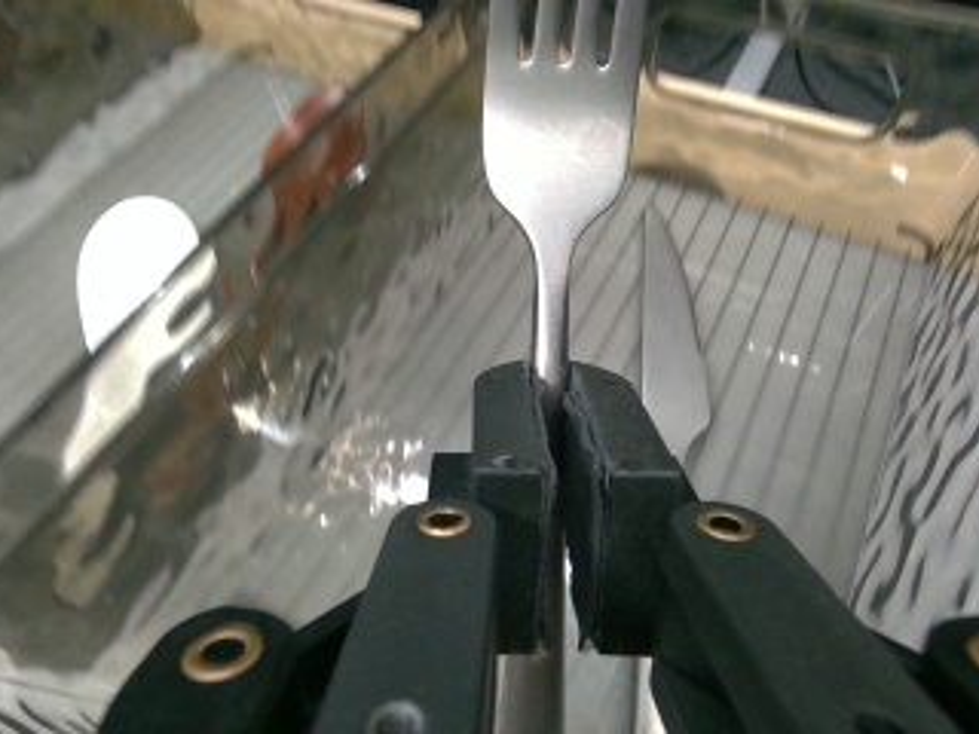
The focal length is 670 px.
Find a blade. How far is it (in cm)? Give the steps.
Position in the image: (677, 383)
Edge pixels: (643, 334), (696, 334)
Span in pixels = 696 − 643 = 53 px
Actual span ≈ 1.7 cm
Depth = focal length × actual span / span in pixels = 670 × 1.7 / 53 = 21.5 cm
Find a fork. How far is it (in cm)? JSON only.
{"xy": [558, 102], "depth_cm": 8.5}
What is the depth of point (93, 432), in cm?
14.1
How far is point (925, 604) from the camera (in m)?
0.135
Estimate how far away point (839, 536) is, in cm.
18.4
